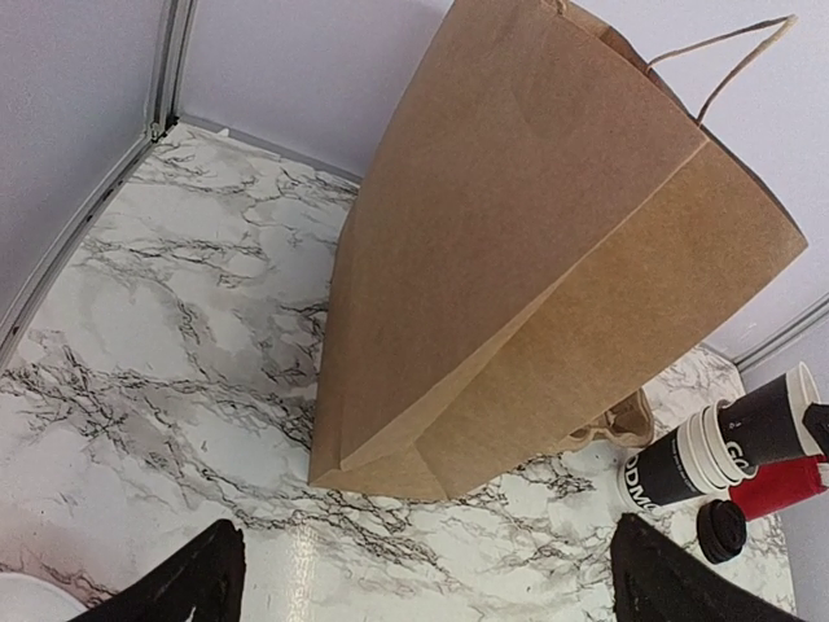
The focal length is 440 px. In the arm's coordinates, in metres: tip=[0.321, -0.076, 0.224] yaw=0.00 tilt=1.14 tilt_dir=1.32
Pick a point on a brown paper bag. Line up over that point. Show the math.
Brown paper bag: at (551, 233)
Spot straight below the gripper: (277, 575)
Offset right in the picture ≈ 0.026 m
Offset up in the picture ≈ 0.084 m
Picture right, in the arm's axes = (cos(yaw), sin(yaw)) = (cos(0.00), sin(0.00)) = (1.000, 0.000)
Picture up, in the arm's axes = (-sin(yaw), cos(yaw)) = (0.000, 1.000)
Move = offset right × picture right + offset up × picture up = 0.026 × (1.000, 0.000) + 0.084 × (0.000, 1.000) = (0.026, 0.084) m
Target = tip + move = (0.321, -0.076) + (0.026, 0.084) = (0.347, 0.008) m
Length of the move = √(0.026² + 0.084²) = 0.088 m
Already lined up (within 0.02 m)? 0.088 ≥ 0.02, so no
